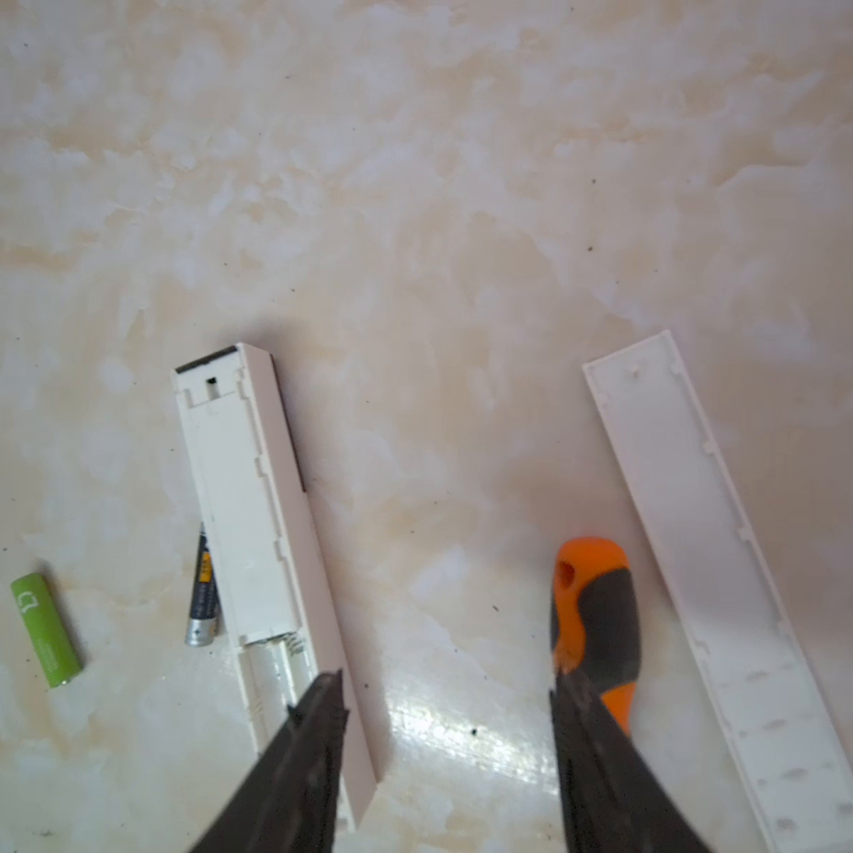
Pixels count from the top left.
<question>Which half of the photo should I crop off to keep the opened slim remote, right or left?</question>
<answer>right</answer>
<question>To slide the green battery @ (47, 631) horizontally in the image until it touches the opened slim remote, which way does the green battery @ (47, 631) move, left or right?</question>
<answer>right</answer>
<question>Suppose a check flags an error unless the green battery @ (47, 631) sits left of the gripper from the camera's view. Would the check pass?</question>
<answer>yes</answer>
